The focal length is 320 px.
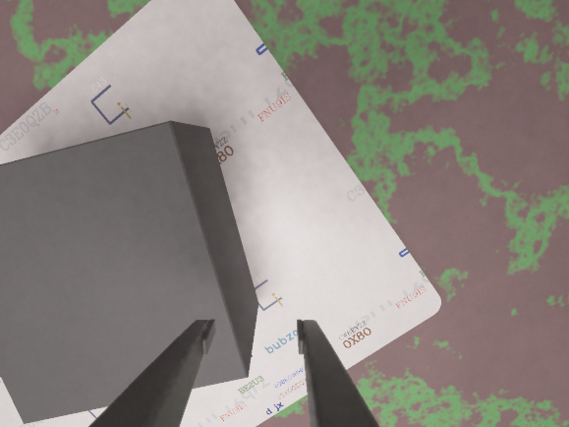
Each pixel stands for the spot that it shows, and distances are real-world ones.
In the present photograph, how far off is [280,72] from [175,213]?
0.116 m

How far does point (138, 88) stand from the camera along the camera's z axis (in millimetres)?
201

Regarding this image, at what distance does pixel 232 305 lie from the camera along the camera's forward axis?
0.162 metres

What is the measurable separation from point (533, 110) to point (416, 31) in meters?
0.093

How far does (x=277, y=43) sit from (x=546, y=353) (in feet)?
0.984

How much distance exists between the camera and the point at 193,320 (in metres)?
0.153

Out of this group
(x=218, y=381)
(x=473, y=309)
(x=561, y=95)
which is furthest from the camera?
(x=473, y=309)

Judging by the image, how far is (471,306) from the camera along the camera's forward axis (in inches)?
9.41

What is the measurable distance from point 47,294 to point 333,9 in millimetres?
221

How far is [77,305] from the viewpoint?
5.94 inches

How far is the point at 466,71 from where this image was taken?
0.665ft

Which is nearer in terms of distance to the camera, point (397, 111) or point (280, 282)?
point (397, 111)

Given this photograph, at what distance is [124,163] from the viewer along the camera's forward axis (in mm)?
136

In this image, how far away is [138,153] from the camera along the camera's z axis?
0.444 ft

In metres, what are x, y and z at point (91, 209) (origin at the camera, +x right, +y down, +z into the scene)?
(-0.086, -0.002, 0.141)

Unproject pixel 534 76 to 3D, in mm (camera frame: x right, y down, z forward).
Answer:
(158, -87, 204)

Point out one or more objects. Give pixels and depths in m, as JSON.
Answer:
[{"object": "box", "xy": [105, 267], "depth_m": 0.147}]

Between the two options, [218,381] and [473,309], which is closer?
[218,381]
